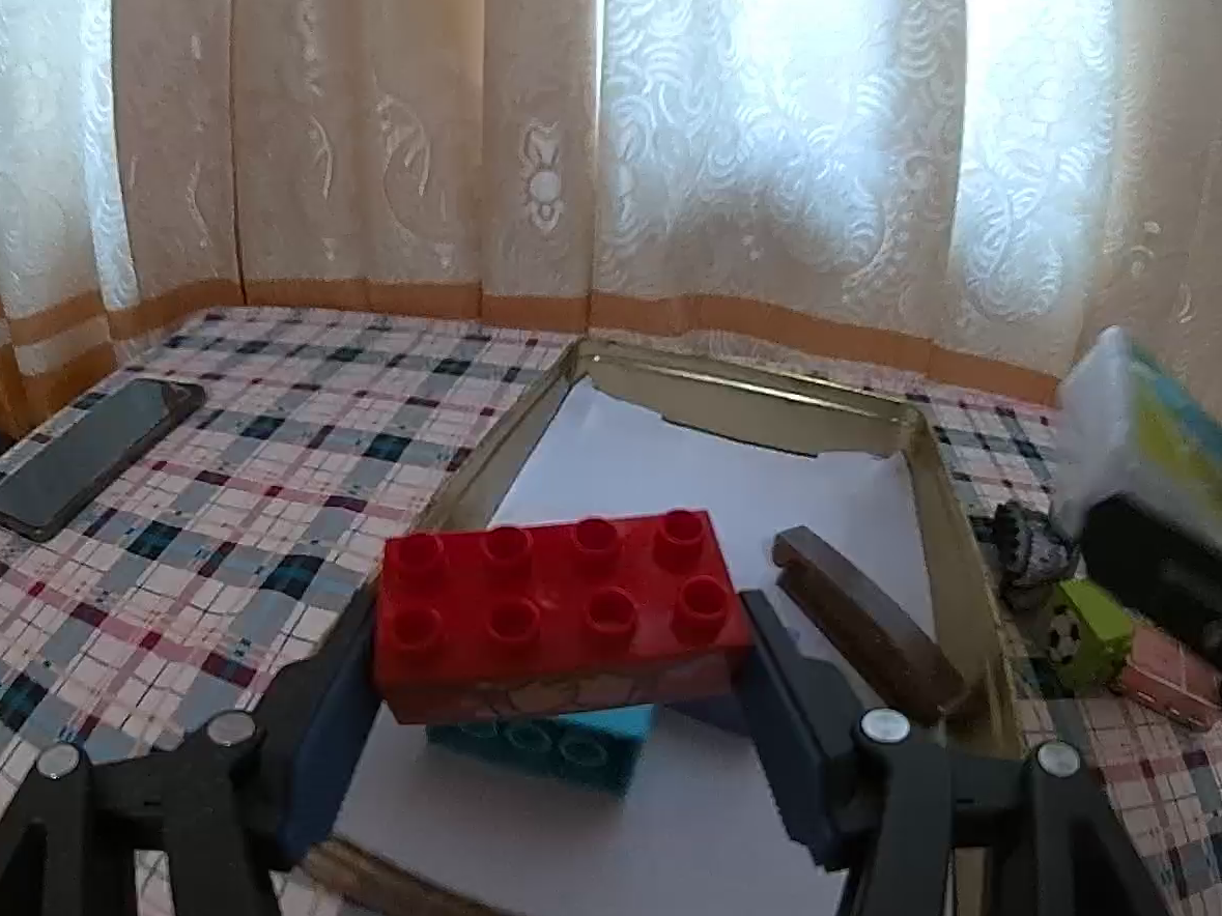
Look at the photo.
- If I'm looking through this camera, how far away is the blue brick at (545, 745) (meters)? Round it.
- approximately 0.16 m
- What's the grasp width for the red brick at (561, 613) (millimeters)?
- approximately 33 mm
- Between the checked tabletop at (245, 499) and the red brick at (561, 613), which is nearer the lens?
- the red brick
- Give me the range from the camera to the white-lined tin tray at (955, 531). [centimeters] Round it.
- approximately 22 cm
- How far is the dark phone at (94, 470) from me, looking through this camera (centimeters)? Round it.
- approximately 28 cm
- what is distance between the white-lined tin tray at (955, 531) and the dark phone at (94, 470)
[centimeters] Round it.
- approximately 43 cm
